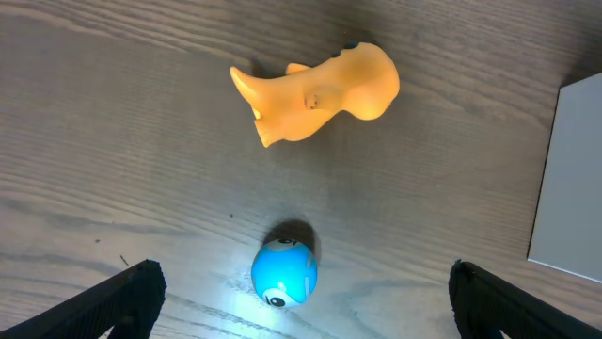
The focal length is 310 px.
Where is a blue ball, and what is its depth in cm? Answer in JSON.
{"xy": [285, 265], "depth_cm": 25.2}
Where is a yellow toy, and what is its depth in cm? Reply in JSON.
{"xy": [352, 85], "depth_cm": 25.9}
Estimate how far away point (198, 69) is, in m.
0.317
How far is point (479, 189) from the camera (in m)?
0.315
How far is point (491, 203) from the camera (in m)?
0.315
